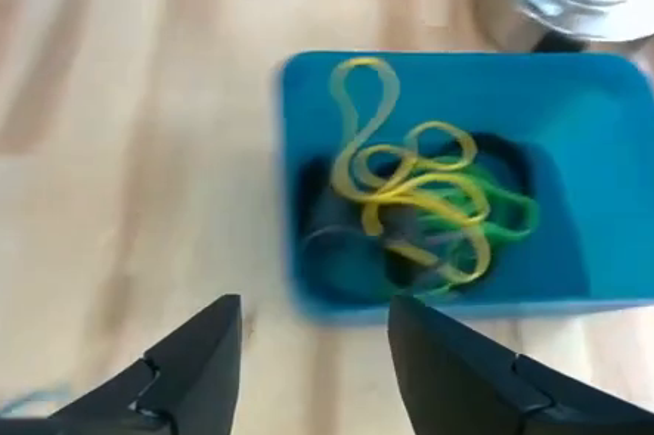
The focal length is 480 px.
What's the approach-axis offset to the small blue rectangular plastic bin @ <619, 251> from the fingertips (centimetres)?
13.5

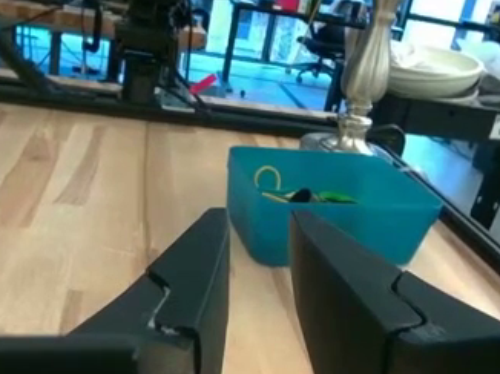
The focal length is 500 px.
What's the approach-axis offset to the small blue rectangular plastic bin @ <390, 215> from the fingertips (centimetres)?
29.7

